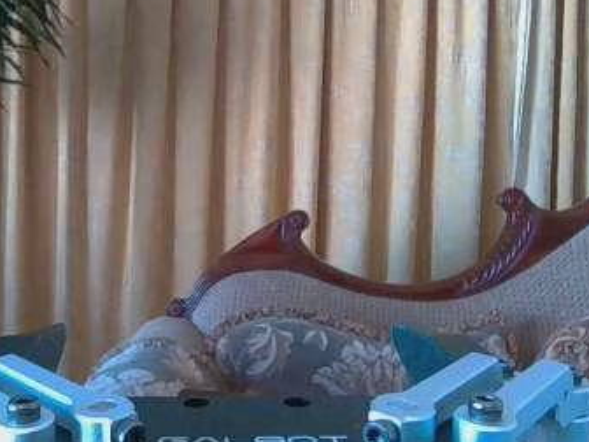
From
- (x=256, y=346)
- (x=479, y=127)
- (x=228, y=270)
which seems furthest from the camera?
(x=479, y=127)

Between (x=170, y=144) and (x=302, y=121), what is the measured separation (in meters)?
0.471

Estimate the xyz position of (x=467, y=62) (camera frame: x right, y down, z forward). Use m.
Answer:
(0.562, -0.526, 2.347)

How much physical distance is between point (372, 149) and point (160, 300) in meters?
0.918

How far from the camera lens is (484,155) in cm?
237.7

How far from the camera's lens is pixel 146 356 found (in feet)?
4.922

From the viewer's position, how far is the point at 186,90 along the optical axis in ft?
7.867

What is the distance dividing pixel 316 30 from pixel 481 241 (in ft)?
2.935

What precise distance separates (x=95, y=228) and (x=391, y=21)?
1.263 metres

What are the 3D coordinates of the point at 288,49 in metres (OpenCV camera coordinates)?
(-0.023, -0.591, 2.374)

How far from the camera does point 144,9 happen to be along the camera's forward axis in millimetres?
2364

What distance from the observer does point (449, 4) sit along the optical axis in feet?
7.691

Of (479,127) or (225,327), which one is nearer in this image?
(225,327)

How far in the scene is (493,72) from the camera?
236.0 centimetres

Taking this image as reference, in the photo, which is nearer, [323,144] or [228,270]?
[228,270]

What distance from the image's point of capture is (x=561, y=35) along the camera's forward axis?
2.367 meters

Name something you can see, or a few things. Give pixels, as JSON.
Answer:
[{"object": "sofa", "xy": [475, 342]}]

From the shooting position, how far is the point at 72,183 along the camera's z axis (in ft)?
7.915
